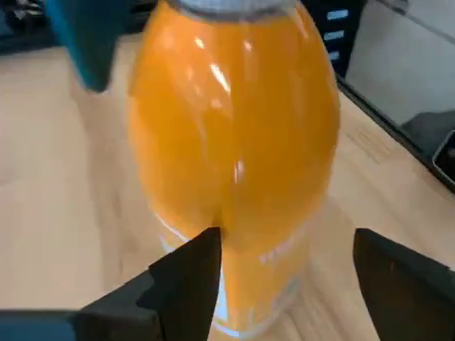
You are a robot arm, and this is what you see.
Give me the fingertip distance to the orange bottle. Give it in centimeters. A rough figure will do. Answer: 5
